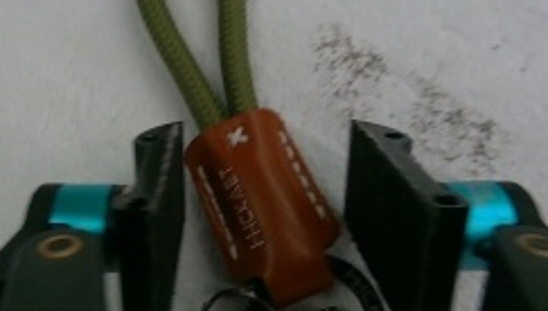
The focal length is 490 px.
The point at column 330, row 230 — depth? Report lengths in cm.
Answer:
Somewhere near 9.9 cm.
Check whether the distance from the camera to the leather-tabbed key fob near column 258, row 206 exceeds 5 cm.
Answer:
Yes.
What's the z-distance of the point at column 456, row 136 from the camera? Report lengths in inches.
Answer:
Approximately 4.7 in.
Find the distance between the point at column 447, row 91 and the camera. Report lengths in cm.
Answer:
Depth: 12.4 cm.
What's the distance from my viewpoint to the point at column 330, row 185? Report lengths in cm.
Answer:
Depth: 11.6 cm.
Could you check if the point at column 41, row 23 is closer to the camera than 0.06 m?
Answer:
No.
